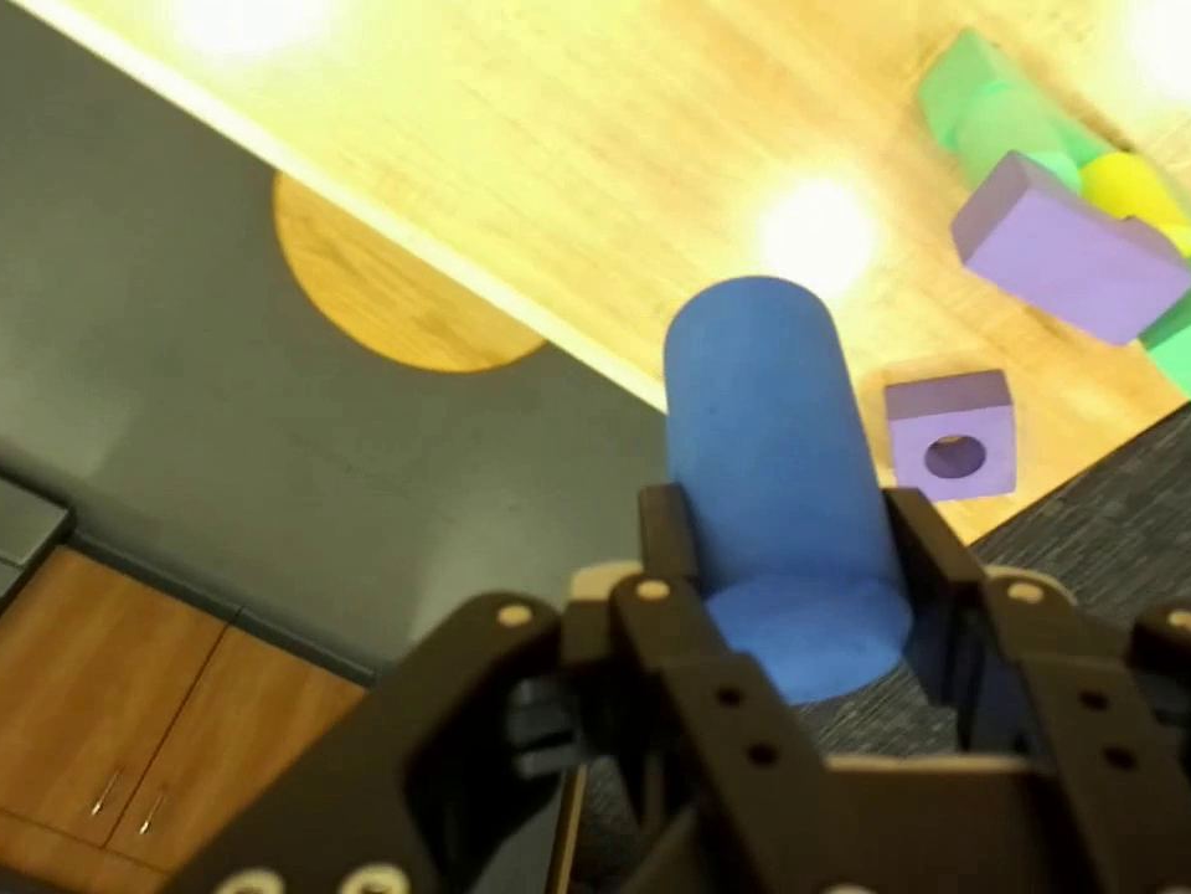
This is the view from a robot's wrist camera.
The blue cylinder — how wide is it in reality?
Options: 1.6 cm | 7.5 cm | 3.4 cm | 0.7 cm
3.4 cm
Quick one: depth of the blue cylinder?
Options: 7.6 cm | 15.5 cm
15.5 cm
